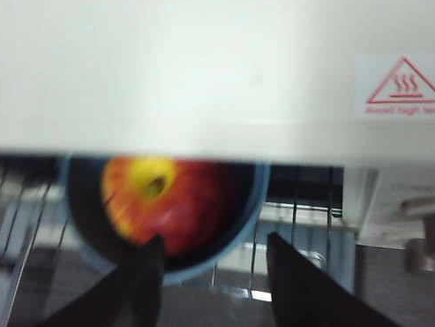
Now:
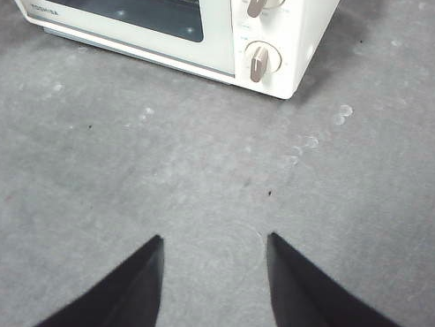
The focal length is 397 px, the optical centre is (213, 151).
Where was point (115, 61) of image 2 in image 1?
hidden
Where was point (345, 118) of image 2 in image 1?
out of view
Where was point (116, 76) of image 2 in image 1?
hidden
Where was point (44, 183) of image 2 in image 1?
out of view
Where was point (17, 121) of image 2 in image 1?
out of view
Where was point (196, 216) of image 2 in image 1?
out of view
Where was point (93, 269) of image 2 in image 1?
out of view
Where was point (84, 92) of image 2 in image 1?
hidden
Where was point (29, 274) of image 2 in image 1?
out of view
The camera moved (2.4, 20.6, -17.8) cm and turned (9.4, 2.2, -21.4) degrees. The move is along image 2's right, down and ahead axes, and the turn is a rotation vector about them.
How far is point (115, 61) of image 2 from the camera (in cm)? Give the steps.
Match in image 1: hidden, so can't triangulate
Depth: about 50.6 cm
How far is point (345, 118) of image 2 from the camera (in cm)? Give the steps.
Match in image 1: out of view, so can't triangulate
Depth: about 43.0 cm
